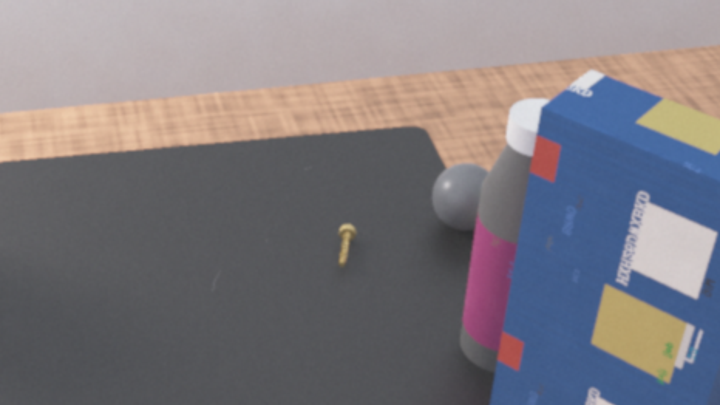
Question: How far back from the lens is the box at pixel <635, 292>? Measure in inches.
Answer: 18.0 inches

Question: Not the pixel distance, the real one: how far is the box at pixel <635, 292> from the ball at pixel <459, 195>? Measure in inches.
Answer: 8.6 inches

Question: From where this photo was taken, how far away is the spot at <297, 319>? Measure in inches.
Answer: 24.4 inches

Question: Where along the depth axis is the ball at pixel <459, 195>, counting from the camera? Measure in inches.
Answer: 26.2 inches

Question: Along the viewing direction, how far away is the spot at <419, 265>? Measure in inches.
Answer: 26.1 inches

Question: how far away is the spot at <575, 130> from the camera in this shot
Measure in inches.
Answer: 17.3 inches

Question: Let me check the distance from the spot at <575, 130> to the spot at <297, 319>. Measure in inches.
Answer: 9.1 inches

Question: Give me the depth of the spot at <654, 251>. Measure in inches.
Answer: 17.4 inches

